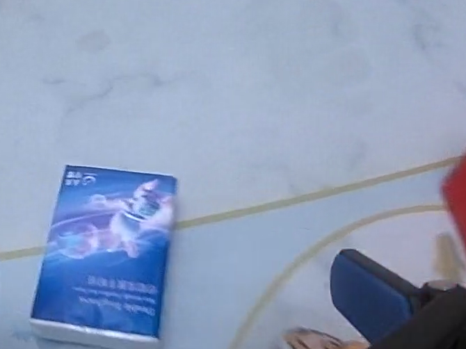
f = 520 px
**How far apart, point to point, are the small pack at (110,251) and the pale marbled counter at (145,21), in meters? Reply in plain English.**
The estimated distance from the pale marbled counter at (145,21) to the small pack at (110,251) is 0.164 m.

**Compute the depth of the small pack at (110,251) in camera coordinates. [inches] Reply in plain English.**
The camera is separated from the small pack at (110,251) by 7.8 in.

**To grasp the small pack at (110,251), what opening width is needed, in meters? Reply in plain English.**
A grasp on the small pack at (110,251) requires a jaw opening of about 0.048 m.

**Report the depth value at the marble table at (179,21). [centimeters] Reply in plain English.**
Looking through the camera, the marble table at (179,21) is about 31.7 cm away.

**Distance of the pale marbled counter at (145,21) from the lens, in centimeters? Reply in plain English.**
Along the camera's viewing axis, the pale marbled counter at (145,21) is 31.6 cm out.

